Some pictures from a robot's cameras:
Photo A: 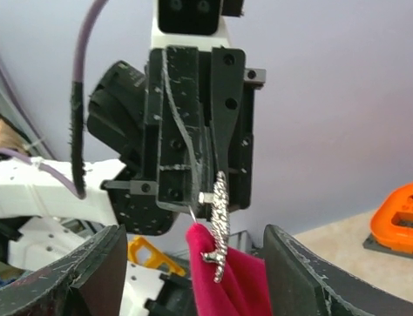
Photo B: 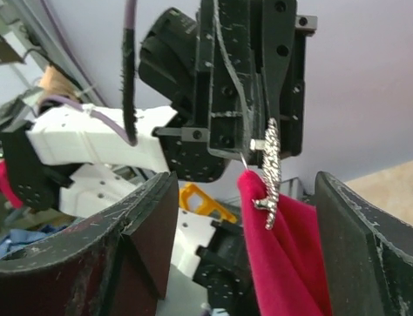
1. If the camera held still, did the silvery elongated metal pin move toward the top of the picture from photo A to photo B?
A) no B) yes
B)
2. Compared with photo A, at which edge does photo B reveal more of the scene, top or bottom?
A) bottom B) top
A)
